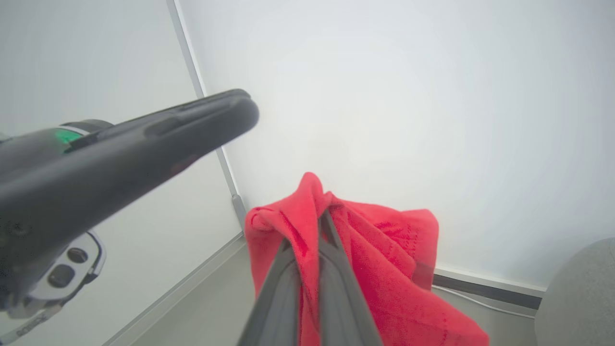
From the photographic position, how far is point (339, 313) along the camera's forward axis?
59 millimetres

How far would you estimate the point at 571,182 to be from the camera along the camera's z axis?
1.441ft

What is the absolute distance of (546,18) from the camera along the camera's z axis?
0.365 meters

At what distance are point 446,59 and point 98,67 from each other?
2.649 ft

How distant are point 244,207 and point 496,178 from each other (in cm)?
86.6

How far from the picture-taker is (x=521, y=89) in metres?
0.422

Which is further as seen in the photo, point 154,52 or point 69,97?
point 154,52

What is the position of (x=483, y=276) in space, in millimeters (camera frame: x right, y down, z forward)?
(471, 226, 623)

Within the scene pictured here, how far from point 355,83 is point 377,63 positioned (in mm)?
67

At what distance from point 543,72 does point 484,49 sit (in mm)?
107

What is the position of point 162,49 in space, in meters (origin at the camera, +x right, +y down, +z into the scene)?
(-0.434, -0.427, 0.703)

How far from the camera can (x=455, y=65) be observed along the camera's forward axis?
0.461m

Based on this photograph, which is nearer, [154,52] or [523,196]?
[523,196]

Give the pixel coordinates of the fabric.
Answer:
[384, 269]

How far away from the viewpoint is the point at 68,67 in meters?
0.528

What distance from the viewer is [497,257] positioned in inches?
22.83

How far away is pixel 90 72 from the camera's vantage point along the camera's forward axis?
563mm

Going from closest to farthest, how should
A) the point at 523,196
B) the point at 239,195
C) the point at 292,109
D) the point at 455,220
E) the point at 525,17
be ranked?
the point at 525,17, the point at 523,196, the point at 455,220, the point at 292,109, the point at 239,195
